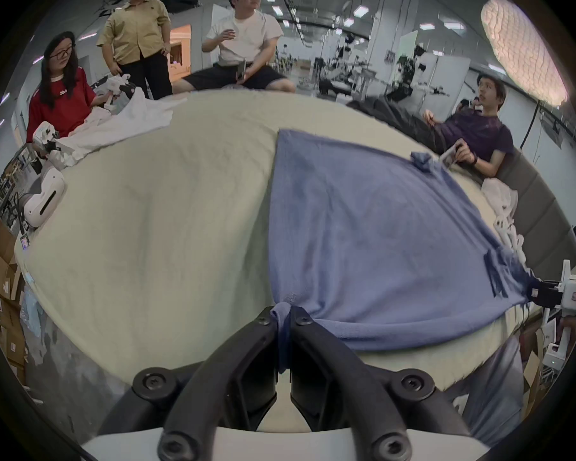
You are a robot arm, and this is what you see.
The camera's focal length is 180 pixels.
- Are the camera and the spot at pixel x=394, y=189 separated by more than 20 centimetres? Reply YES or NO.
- YES.
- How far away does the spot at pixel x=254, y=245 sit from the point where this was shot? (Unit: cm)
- Maybe 21.3 centimetres.
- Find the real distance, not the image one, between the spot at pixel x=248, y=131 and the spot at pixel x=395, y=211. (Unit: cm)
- About 38.1 centimetres.
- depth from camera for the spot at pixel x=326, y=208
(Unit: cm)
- It's about 26.3 centimetres away.
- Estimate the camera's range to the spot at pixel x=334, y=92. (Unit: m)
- It's 2.950 metres away.
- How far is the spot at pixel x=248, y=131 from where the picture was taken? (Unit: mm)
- Roughly 404 millimetres from the viewpoint.
